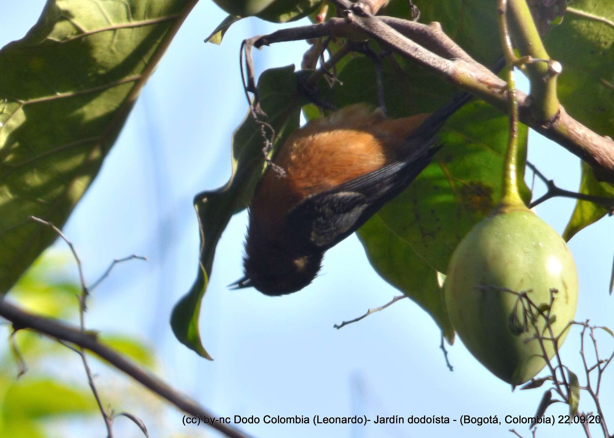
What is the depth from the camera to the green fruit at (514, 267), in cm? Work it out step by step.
Opposite edges: (513, 210), (513, 386)
True size parallel to the image plane ~ 6.0 cm
Size in pixels = 386 - 210 = 176 px
Focal length ~ 9480 px
Depth = focal length * true size / size in pixels = 9480 * 6.0 / 176 = 323.2 cm
